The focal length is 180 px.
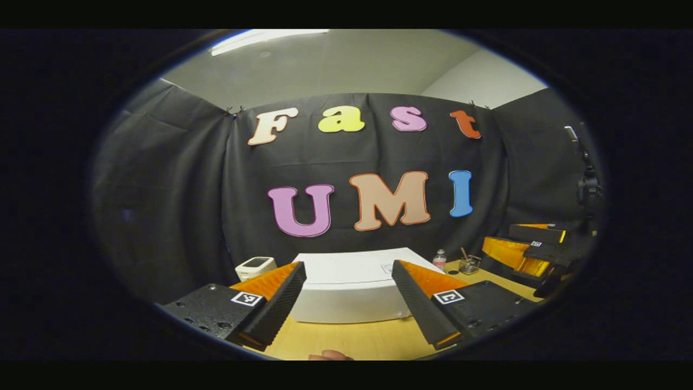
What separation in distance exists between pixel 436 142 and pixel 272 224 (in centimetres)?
76.7

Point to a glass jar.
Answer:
(468, 264)

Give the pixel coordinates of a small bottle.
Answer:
[439, 259]

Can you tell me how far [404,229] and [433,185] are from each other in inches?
8.92

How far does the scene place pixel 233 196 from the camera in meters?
0.637

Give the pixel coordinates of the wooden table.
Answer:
(352, 342)

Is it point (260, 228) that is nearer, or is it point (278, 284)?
point (278, 284)

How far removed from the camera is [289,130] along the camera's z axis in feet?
2.075

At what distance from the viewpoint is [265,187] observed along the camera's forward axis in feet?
2.082

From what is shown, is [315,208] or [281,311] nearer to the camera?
[281,311]

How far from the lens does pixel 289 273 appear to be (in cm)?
9.9

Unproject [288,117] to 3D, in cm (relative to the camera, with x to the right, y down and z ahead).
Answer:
(-25.5, -39.8, 63.7)

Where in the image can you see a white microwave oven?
(349, 292)

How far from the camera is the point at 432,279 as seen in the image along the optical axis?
0.088 meters

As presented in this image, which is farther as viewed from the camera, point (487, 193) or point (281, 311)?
point (487, 193)

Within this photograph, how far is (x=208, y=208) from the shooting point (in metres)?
0.605

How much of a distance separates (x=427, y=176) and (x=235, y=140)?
0.851 m

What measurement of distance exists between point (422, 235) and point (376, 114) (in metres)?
0.584

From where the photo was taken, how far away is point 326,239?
2.051 ft

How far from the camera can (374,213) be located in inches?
24.09

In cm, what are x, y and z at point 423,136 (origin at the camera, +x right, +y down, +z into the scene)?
(30.9, -28.9, 61.3)
